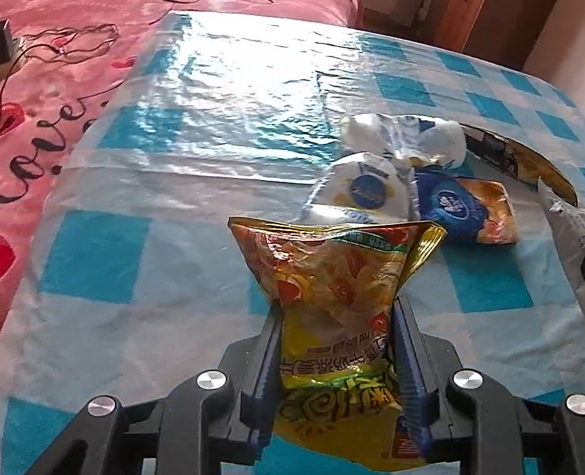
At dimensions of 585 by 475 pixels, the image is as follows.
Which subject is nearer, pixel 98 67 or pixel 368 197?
pixel 368 197

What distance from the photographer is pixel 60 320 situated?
0.505 ft

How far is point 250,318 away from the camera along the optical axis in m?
0.173

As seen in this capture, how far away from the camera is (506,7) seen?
3.802ft

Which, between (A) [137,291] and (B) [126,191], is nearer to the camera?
(A) [137,291]

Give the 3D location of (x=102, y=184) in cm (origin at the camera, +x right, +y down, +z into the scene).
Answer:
(-11.9, -3.1, 21.2)

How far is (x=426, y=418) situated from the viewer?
2.82 inches

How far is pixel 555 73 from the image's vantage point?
3.585 ft

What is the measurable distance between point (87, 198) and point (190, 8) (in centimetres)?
63.2

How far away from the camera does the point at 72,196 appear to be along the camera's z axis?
0.202 meters

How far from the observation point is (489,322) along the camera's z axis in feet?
0.610

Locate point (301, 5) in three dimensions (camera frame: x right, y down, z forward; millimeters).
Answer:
(7, -531, 750)

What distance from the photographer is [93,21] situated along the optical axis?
1.956 ft

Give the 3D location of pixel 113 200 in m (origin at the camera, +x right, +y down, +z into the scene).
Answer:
(-0.107, -0.020, 0.205)

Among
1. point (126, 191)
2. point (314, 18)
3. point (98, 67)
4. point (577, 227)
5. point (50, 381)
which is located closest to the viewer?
point (50, 381)

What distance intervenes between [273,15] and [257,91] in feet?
1.559

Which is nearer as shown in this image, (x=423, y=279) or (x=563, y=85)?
(x=423, y=279)

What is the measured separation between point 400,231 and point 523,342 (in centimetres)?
12.5

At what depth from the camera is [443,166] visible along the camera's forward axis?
0.246 metres

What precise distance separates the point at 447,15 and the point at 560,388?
79.49 inches

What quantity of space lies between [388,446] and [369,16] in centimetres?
269.3

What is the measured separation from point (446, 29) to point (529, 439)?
2.025m

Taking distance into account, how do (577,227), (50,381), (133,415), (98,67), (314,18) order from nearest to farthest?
(133,415)
(50,381)
(577,227)
(98,67)
(314,18)
